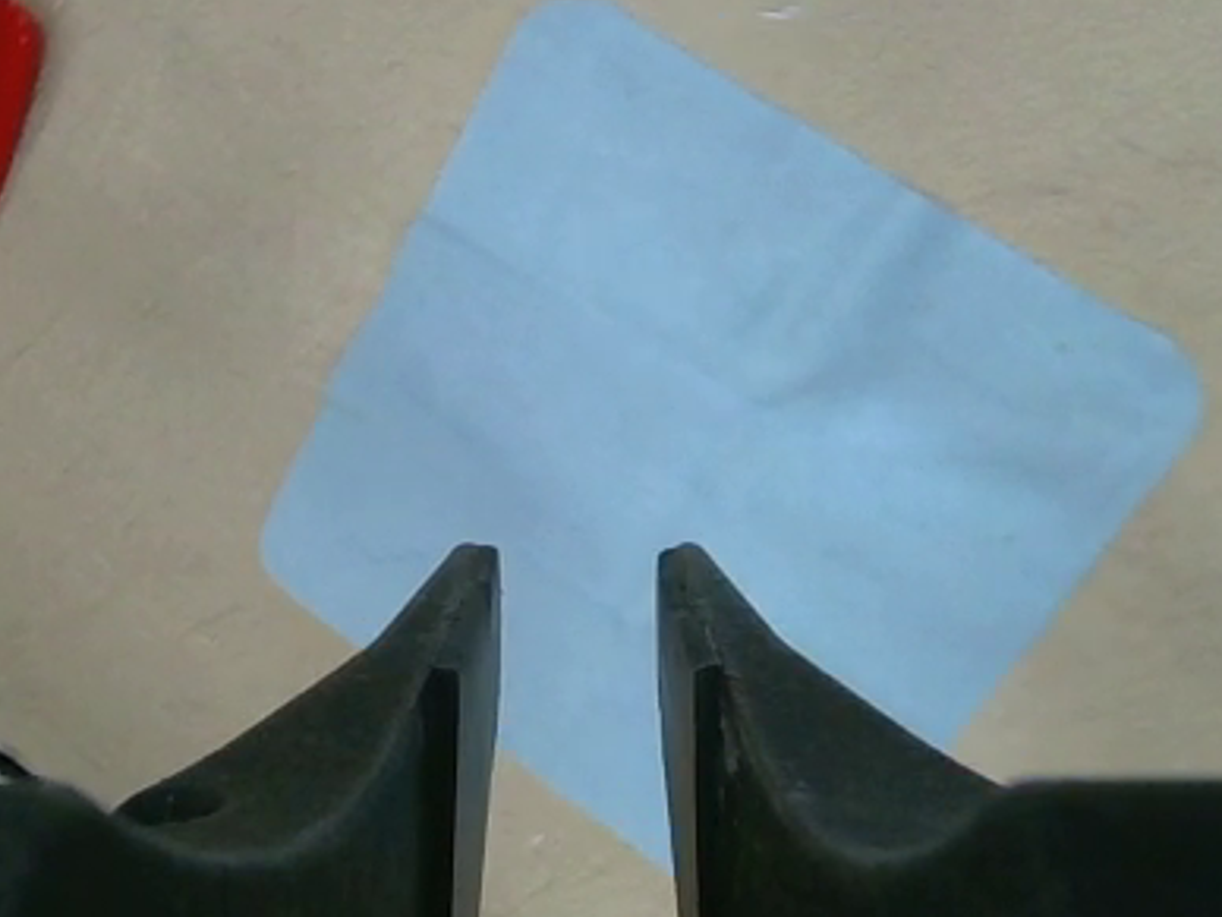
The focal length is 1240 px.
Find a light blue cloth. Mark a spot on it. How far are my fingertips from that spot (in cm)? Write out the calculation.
Where the fingertips would meet: at (578, 570), depth ≈ 15.0 cm
Light blue cloth: at (669, 319), depth ≈ 22.6 cm
Forward = object depth - fingertip depth = 22.6 - 15.0 = 7.6 cm
Right of the fingertips ≈ 1.6 cm
Down from the fingertips ≈ -3.7 cm
Distance = sqrt(forward^2 + right^2 + down^2) = sqrt(7.6^2 + 1.6^2 + (-3.7)^2) = 8.6 cm
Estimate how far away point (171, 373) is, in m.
0.26
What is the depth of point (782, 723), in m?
0.09
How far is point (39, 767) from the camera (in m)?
0.30
